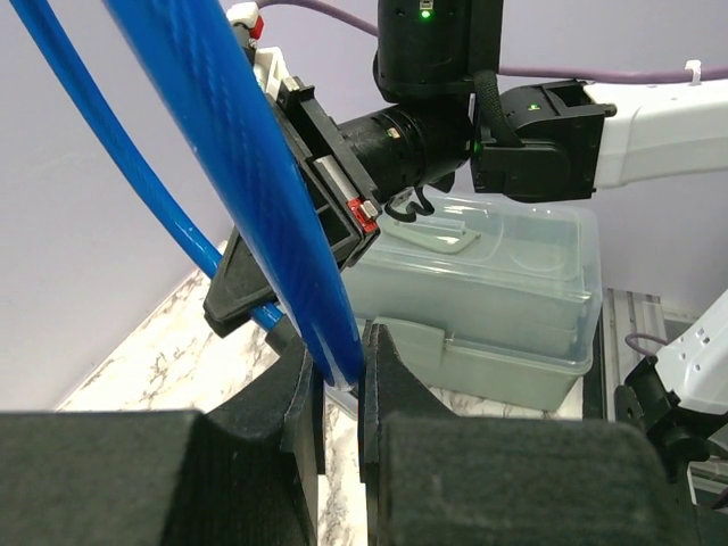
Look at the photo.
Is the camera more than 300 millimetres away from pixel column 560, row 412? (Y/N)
Y
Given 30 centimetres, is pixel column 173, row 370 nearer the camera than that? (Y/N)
N
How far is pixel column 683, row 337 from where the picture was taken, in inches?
17.0 inches
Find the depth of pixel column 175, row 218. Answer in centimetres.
21.3 centimetres
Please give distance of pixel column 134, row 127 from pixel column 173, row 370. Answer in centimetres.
38.8 centimetres
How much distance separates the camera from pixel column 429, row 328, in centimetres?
53.7 centimetres
